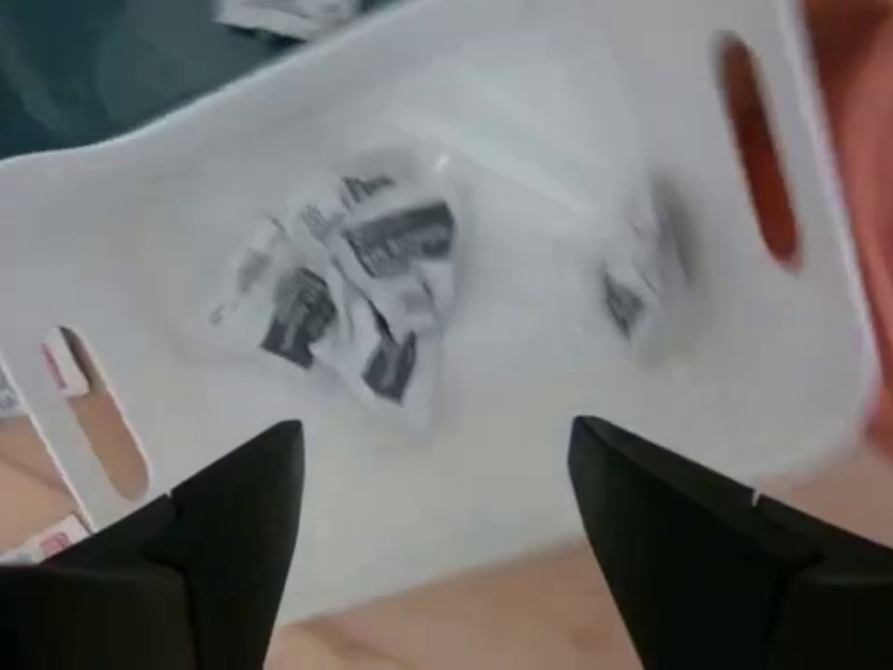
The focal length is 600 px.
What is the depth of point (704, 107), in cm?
19.4
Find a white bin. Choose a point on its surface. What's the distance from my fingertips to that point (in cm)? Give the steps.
Where the fingertips would meet: pixel (434, 437), depth ≈ 10.9 cm
White bin: pixel (523, 354), depth ≈ 21.9 cm
Ahead = object depth − fingertip depth = 21.9 − 10.9 = 11.0 cm
Right of the fingertips ≈ 4.3 cm
Down from the fingertips ≈ -1.1 cm
Distance = √(ahead² + right² + down²) = √(11.0² + 4.3² + (-1.1)²) = 11.9 cm
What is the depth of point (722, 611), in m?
0.066
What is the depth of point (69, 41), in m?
0.208
